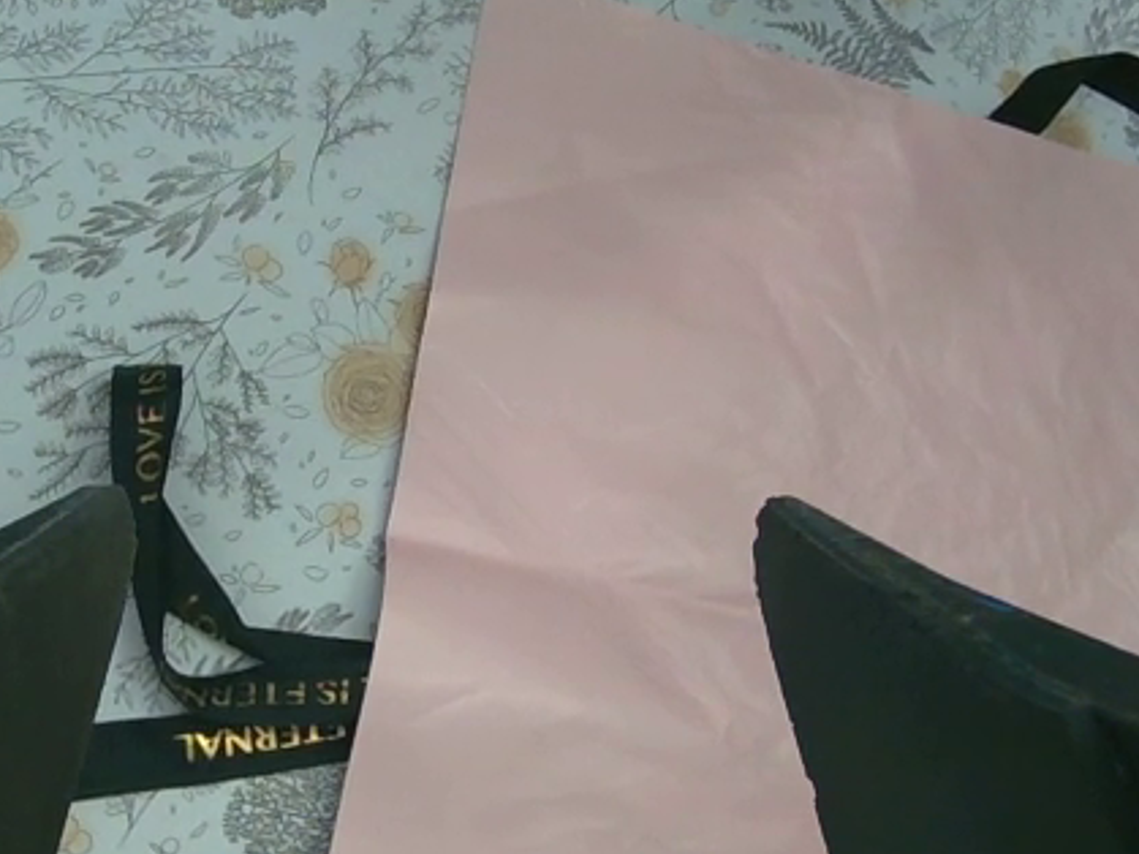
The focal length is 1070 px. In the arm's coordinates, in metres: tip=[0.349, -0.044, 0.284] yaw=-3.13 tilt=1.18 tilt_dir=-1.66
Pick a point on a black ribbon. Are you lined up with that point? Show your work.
Black ribbon: pixel (273, 716)
Spot straight below the gripper: (264, 635)
Gap right in the image ~ 0.003 m
Gap up in the image ~ -0.029 m
Image right, in the arm's axes = (cos(yaw), sin(yaw)) = (cos(-3.13), sin(-3.13)) = (-1.000, -0.012)
Image up, in the arm's axes = (-sin(yaw), cos(yaw)) = (0.012, -1.000)
Move = gap right * image right + gap up * image up = 0.003 * (-1.000, -0.012) + (-0.029) * (0.012, -1.000) = (-0.003, 0.029) m
Goal = tip + move = (0.349, -0.044) + (-0.003, 0.029) = (0.346, -0.015) m
Length of the move = sqrt((-0.003)**2 + 0.029**2) = 0.029 m
Lined up (within 0.02 m)? 0.029 >= 0.02, so no
